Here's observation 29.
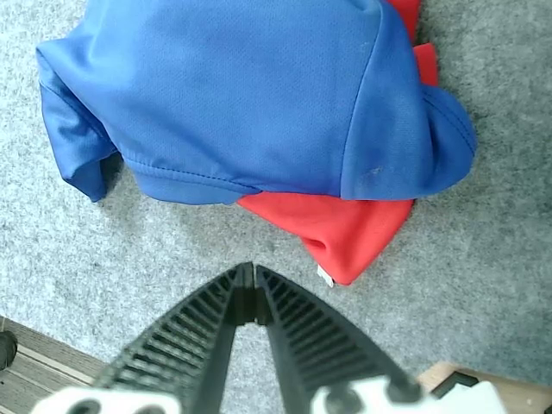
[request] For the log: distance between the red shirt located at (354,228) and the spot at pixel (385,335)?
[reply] Approx. 7.7 centimeters
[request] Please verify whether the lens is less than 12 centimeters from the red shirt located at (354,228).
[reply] No
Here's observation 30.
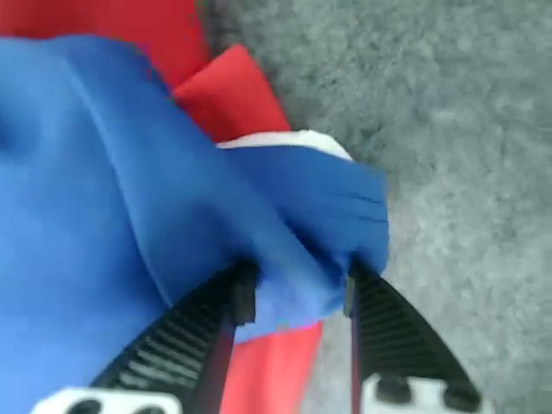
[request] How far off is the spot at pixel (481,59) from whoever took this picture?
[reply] Approx. 12.4 centimeters
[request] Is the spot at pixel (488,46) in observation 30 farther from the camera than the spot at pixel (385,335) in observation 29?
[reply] No
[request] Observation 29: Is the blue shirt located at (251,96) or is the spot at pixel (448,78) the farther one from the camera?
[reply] The spot at pixel (448,78)
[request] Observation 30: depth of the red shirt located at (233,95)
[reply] Approx. 11.0 centimeters
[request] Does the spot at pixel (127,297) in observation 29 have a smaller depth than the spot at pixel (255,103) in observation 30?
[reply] No
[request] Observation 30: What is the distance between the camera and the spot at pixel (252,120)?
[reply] Approx. 11.3 centimeters
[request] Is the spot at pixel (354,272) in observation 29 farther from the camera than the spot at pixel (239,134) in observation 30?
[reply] Yes
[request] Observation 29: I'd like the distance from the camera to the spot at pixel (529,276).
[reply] Approx. 22.8 centimeters
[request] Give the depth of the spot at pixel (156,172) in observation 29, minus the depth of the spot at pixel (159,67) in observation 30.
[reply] 13.1 centimeters
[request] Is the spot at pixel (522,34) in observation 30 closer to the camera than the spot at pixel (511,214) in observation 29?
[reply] Yes
